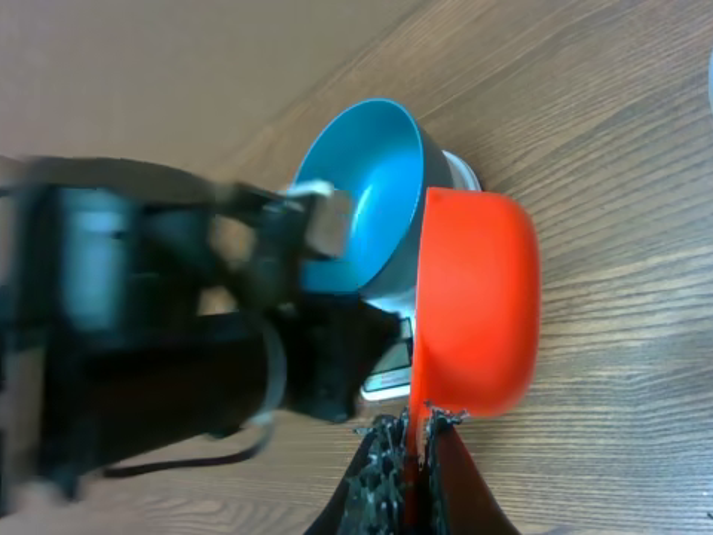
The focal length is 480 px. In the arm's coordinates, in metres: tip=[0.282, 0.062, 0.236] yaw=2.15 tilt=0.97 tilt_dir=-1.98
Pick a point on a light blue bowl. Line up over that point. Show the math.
Light blue bowl: pixel (375, 155)
Spot straight below the gripper: (696, 435)
Offset right in the image ≈ -0.219 m
Offset up in the image ≈ 0.242 m
Image right, in the arm's axes = (cos(yaw), sin(yaw)) = (cos(2.15), sin(2.15)) = (-0.547, 0.837)
Image up, in the arm's axes = (-sin(yaw), cos(yaw)) = (-0.837, -0.547)
Move = offset right · image right + offset up · image up = -0.219 · (-0.547, 0.837) + 0.242 · (-0.837, -0.547) = (-0.083, -0.316) m
New position = tip + move = (0.282, 0.062) + (-0.083, -0.316) = (0.199, -0.254) m
Distance to move = √((-0.083)² + (-0.316)²) = 0.327 m
Already lined up (within 0.02 m)? 0.327 ≥ 0.02, so no
